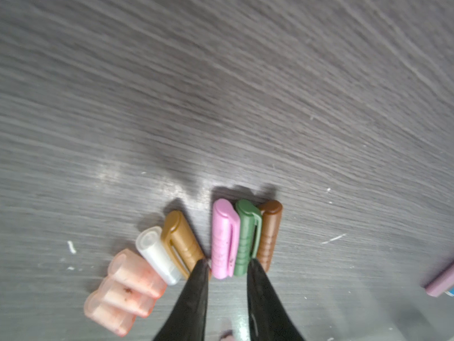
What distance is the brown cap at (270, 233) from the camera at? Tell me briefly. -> Roughly 12.2 centimetres.
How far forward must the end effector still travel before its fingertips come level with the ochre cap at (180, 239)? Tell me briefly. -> Something like 1.6 centimetres.
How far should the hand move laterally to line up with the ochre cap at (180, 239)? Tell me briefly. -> 2.5 centimetres to the left, more or less.
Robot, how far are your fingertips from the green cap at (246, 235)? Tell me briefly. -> About 2.8 centimetres straight-line.
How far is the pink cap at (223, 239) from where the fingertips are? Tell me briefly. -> Around 2.1 centimetres, I'd say.
